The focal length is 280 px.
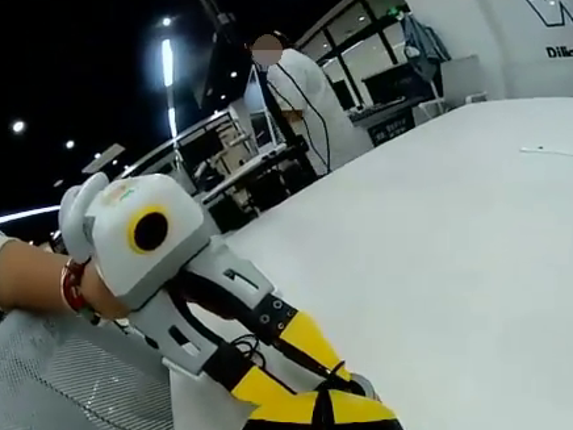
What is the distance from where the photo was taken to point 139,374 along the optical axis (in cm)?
24.3

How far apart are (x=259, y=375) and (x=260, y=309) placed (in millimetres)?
39

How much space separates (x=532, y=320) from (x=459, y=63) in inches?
94.84

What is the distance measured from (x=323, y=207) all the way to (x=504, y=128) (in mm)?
434

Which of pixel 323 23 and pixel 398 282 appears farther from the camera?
pixel 323 23

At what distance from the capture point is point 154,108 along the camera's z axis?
4.227 m

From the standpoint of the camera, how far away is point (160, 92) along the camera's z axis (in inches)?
152.57

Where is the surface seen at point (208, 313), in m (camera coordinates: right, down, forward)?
(-0.105, 0.125, 0.339)

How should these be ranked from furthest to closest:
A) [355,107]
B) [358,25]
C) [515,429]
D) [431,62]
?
[358,25], [355,107], [431,62], [515,429]

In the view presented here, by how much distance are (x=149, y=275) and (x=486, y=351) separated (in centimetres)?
20.5

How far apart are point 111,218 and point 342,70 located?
15.254 ft

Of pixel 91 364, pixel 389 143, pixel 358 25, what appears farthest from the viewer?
pixel 358 25

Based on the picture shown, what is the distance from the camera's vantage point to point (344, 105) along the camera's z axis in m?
2.783

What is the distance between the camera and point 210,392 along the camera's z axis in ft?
0.653

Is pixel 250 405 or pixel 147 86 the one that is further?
pixel 147 86

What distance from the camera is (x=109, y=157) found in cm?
455.7

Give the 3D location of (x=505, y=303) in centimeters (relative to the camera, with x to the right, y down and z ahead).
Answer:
(14.2, 5.2, 13.3)

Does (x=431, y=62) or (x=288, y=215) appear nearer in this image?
(x=288, y=215)

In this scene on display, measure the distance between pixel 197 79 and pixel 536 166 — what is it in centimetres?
94.1

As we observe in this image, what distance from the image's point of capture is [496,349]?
0.110m

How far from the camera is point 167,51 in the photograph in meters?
2.476

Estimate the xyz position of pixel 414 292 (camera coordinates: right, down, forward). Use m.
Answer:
(0.099, 0.058, 0.192)

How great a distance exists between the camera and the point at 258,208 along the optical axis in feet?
13.751
